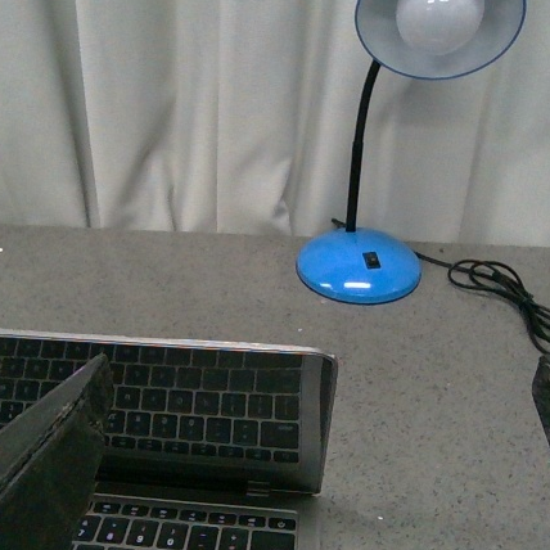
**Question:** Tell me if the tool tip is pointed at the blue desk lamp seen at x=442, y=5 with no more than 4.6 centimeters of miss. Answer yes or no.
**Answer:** No

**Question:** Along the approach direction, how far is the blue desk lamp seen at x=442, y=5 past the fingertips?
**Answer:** Roughly 12.0 inches

